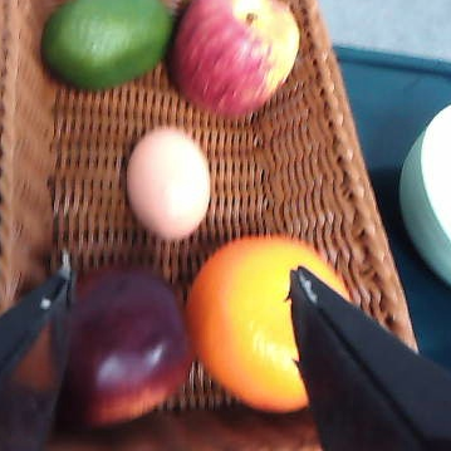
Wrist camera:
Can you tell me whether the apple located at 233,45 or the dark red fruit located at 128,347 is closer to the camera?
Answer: dark red fruit
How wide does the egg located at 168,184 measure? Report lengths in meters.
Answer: 0.043
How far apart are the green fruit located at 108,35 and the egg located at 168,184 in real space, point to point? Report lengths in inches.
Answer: 3.3
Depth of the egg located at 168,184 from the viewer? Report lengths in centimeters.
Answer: 28.6
